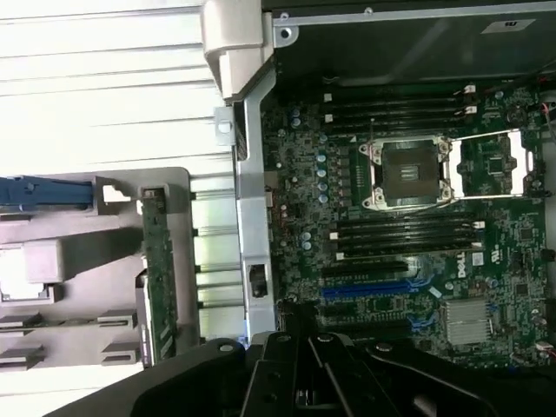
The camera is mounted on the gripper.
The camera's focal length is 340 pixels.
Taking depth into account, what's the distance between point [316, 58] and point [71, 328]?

~36.5 centimeters

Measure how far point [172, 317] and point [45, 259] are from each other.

About 14.3 centimeters.

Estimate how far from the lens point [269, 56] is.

Approximately 20.2 centimeters.

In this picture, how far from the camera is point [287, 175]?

Its depth is about 34.9 centimeters.

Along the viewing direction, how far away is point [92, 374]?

I'd estimate 37.1 centimeters.

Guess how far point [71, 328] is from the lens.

Estimated at 36.3 centimeters.

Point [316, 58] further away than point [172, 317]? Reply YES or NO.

NO

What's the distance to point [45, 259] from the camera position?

Approximately 22.3 centimeters.

